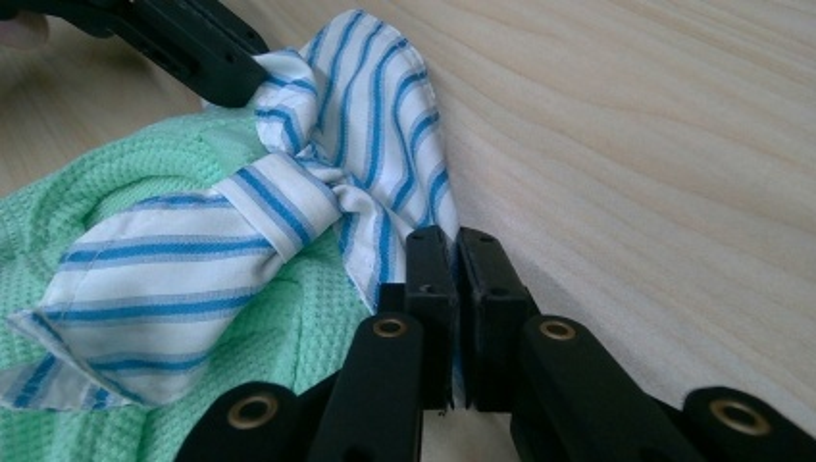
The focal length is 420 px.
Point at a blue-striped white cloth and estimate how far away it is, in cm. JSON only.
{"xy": [162, 274], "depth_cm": 7.8}
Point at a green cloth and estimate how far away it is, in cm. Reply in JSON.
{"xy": [283, 341], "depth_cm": 9.3}
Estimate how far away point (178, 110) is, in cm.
16.9
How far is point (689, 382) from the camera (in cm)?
9.6
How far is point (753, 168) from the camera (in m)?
0.116
